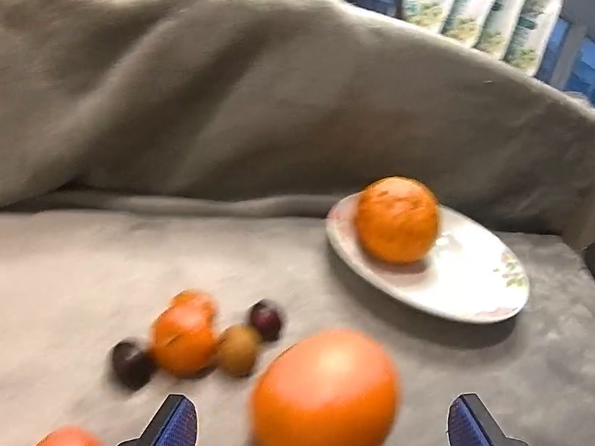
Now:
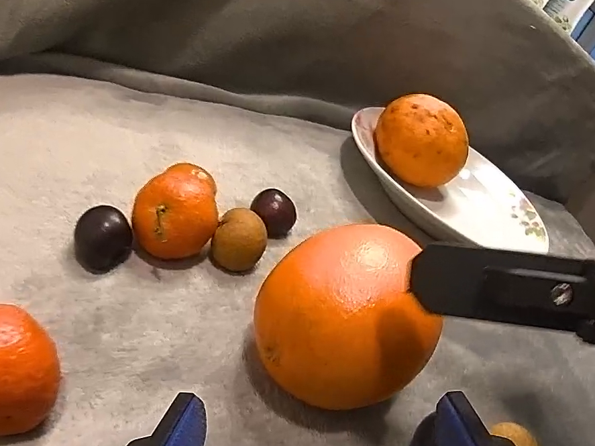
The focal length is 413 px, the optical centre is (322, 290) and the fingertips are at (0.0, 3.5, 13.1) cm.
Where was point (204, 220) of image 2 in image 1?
[206, 343]
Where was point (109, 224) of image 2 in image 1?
[133, 355]
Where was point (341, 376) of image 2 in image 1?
out of view
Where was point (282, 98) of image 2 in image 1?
[270, 201]
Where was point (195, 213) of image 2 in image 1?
[199, 338]
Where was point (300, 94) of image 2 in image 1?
[285, 194]
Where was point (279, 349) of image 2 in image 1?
[274, 431]
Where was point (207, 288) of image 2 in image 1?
[217, 393]
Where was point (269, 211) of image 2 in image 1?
[260, 323]
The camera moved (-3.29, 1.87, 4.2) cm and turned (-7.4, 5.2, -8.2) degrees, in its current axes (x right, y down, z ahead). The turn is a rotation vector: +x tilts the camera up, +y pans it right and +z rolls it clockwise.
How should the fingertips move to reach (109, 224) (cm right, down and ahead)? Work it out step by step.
Same point in image 1: (133, 355)
Lens distortion: too large to triangulate
Depth ~ 14.5 cm
Right of the camera ~ -8.4 cm
Down from the camera ~ -2.6 cm
Offset = (right, down, depth) - fingertips = (-8.4, -2.6, 14.5) - (0.0, 3.5, 13.1) = (-8.4, -6.1, 1.4) cm
Is that point where the fingertips would close? no
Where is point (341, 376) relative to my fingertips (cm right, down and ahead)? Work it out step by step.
Same point in image 1: out of view, so can't triangulate
Depth ~ 12.3 cm
Right of the camera = (x - centre x) * depth / focal length = (341 - 322) * 12.3 / 413 = 0.6 cm
Down from the camera = (y - centre y) * depth / focal length = (376 - 290) * 12.3 / 413 = 2.6 cm
Offset = (right, down, depth) - fingertips = (0.6, 2.6, 12.3) - (0.0, 3.5, 13.1) = (0.6, -0.9, -0.8) cm
Is that point where the fingertips would close? maybe
